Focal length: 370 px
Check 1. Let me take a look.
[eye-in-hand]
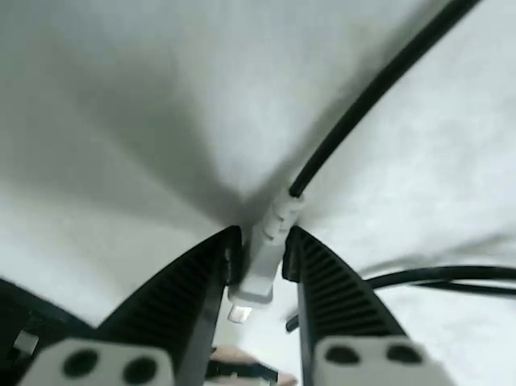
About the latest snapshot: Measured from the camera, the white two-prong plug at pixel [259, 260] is 0.12 m away.
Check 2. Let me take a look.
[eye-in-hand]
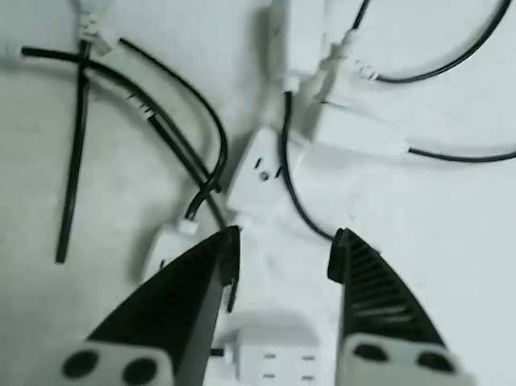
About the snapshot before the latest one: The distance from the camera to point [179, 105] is 0.09 m.
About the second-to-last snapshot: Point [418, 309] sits 0.15 m from the camera.
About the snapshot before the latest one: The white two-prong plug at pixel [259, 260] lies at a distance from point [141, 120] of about 0.06 m.
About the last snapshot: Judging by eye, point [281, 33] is 0.18 m from the camera.
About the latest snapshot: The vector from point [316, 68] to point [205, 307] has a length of 0.13 m.
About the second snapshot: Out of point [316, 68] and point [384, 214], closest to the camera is point [316, 68].
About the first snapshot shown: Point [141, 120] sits 0.10 m from the camera.
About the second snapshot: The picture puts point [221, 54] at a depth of 0.20 m.
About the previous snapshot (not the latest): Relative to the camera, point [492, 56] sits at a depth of 0.07 m.
